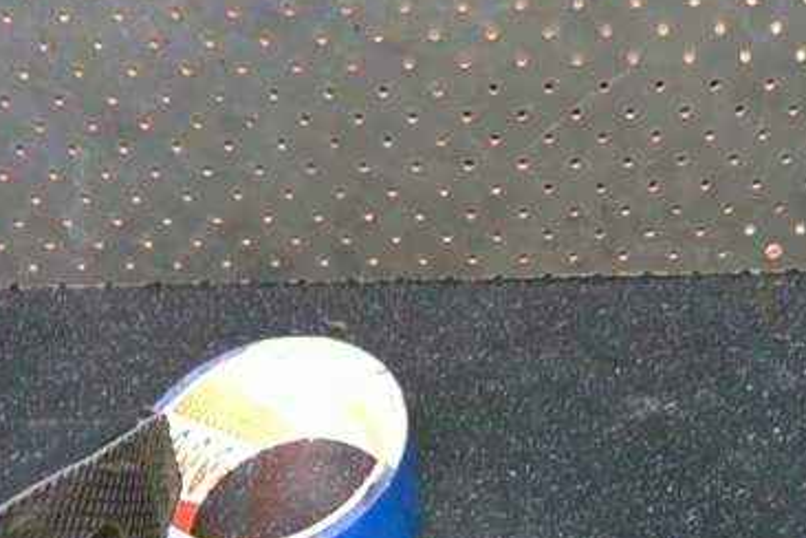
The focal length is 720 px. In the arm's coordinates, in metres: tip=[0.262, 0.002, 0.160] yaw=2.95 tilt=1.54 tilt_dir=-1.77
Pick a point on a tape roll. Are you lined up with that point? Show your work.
Tape roll: at (293, 389)
Spot straight below the gripper: below the image
Gap right in the image ≈ -0.088 m
Gap up in the image ≈ 0.137 m
Image right, in the arm's axes = (cos(yaw), sin(yaw)) = (cos(2.95), sin(2.95)) = (-0.982, 0.190)
Image up, in the arm's axes = (-sin(yaw), cos(yaw)) = (-0.190, -0.982)
Move = gap right × image right + gap up × image up = -0.088 × (-0.982, 0.190) + 0.137 × (-0.190, -0.982) = (0.060, -0.151) m
New position = tip + move = (0.262, 0.002) + (0.060, -0.151) = (0.322, -0.149) m
Distance to move = √(0.060² + (-0.151)²) = 0.162 m
Lined up (within 0.02 m)? 0.162 ≥ 0.02, so no
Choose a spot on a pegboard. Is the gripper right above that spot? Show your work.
Pegboard: at (234, 38)
Spot straight below the gripper: below the image
Gap right in the image ≈ -0.129 m
Gap up in the image ≈ 0.252 m
Image right, in the arm's axes = (cos(yaw), sin(yaw)) = (cos(2.95), sin(2.95)) = (-0.982, 0.190)
Image up, in the arm's axes = (-sin(yaw), cos(yaw)) = (-0.190, -0.982)
Move = gap right × image right + gap up × image up = -0.129 × (-0.982, 0.190) + 0.252 × (-0.190, -0.982) = (0.079, -0.272) m
New position = tip + move = (0.262, 0.002) + (0.079, -0.272) = (0.341, -0.270) m
Distance to move = √(0.079² + (-0.272)²) = 0.283 m
Lined up (within 0.02 m)? 0.283 ≥ 0.02, so no
